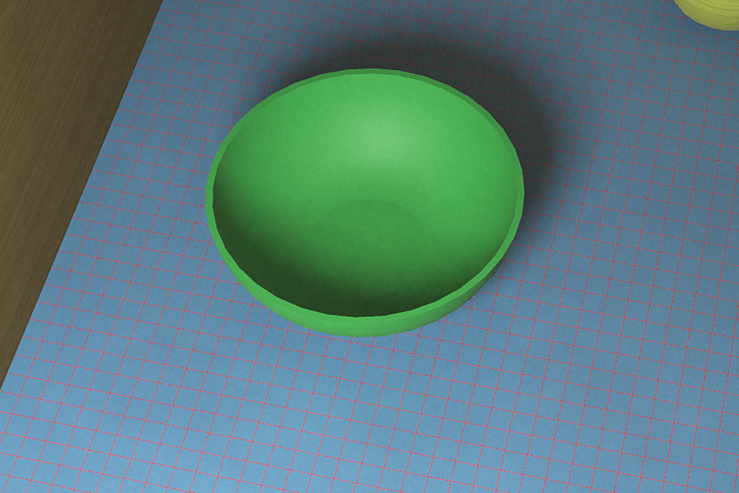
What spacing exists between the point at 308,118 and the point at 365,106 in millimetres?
26

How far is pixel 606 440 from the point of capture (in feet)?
2.456

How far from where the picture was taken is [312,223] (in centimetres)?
81.4

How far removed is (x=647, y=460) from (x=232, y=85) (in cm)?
27.5

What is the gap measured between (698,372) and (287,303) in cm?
17.8

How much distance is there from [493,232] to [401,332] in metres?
0.068

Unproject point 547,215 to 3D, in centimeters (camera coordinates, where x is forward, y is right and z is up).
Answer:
(81.6, 8.0, 1.4)

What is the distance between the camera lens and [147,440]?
757mm

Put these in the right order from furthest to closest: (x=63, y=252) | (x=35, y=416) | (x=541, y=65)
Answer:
(x=541, y=65)
(x=63, y=252)
(x=35, y=416)

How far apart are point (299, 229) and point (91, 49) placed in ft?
0.405

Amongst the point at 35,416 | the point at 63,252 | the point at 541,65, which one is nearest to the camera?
the point at 35,416

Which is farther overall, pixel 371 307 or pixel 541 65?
pixel 541 65

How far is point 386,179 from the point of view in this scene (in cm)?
82.5

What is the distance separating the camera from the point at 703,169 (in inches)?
32.60

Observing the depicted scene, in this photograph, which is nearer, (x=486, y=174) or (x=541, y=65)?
(x=486, y=174)

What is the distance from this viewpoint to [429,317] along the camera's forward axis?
740mm

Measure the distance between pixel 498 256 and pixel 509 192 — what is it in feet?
0.144

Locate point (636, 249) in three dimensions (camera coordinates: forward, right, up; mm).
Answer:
(803, 119, -2)

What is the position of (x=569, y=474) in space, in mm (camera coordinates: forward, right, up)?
(740, 82, -93)

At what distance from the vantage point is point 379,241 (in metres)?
0.806

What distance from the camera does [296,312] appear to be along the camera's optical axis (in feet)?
2.413

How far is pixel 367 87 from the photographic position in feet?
2.669

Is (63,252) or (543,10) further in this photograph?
(543,10)
